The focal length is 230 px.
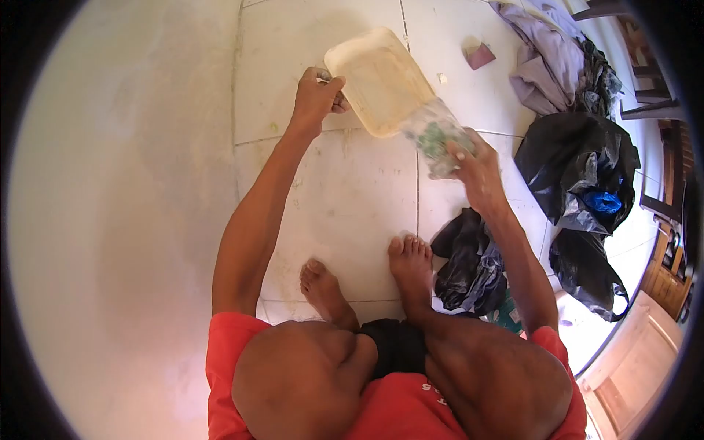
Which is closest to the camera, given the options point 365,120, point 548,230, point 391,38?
point 391,38

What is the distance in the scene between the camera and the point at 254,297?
0.825 ft

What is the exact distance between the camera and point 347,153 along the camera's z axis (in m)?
0.435

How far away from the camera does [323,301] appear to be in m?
0.489

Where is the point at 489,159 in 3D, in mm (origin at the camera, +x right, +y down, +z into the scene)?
(189, -90, 271)

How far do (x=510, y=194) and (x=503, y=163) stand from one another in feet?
0.256

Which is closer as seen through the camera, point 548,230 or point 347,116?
point 347,116

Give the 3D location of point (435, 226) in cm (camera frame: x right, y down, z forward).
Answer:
(17.6, 0.5, 47.8)

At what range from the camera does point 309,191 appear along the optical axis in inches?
18.10

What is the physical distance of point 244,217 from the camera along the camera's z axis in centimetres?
23.2

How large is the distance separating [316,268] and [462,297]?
36.8cm

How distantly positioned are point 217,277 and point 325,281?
0.297m

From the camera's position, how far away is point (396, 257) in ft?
1.549

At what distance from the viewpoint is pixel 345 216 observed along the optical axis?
0.477m

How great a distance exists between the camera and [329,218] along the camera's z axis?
1.571 ft

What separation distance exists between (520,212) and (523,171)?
0.366ft

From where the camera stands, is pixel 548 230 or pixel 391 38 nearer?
pixel 391 38

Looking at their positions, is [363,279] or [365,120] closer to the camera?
[365,120]

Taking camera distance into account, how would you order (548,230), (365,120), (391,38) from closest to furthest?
(391,38)
(365,120)
(548,230)

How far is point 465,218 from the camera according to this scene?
44.5 centimetres

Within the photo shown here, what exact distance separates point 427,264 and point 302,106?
404mm

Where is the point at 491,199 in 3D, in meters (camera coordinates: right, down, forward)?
(0.189, -0.034, 0.272)

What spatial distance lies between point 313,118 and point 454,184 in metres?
0.321
